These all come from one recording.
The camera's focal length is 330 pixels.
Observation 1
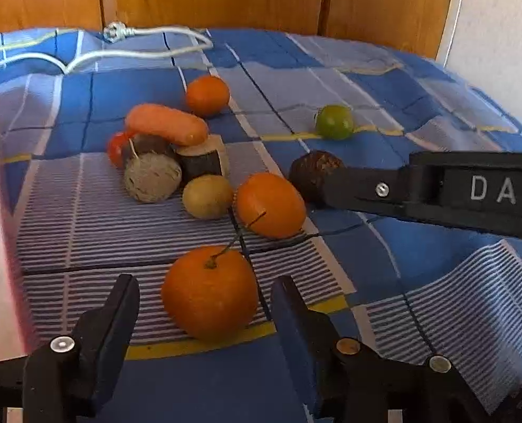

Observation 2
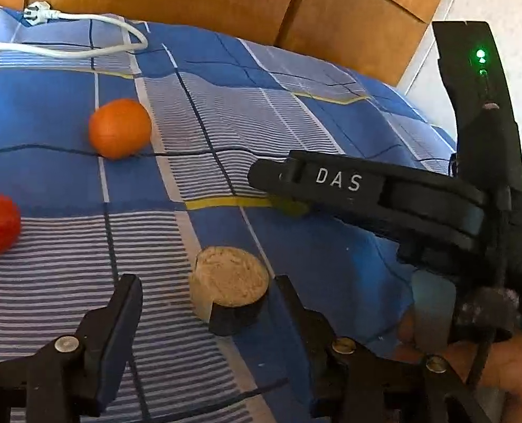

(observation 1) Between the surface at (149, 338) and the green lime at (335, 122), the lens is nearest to the surface at (149, 338).
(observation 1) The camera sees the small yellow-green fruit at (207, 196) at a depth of 6.8 in.
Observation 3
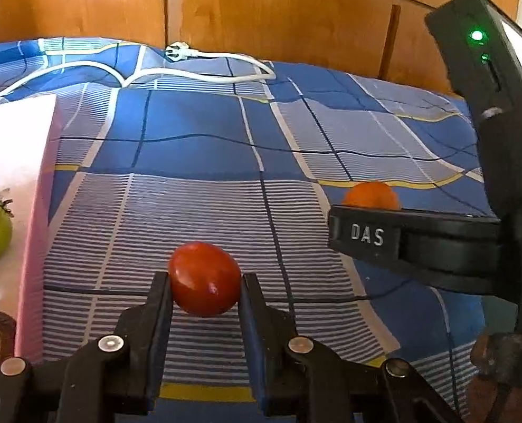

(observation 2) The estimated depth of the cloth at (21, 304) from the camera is 4.0 in.
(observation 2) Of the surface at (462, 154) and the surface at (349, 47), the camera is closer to the surface at (462, 154).
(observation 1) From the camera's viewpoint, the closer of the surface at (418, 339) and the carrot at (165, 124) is the surface at (418, 339).
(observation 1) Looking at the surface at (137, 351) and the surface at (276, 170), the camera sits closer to the surface at (137, 351).
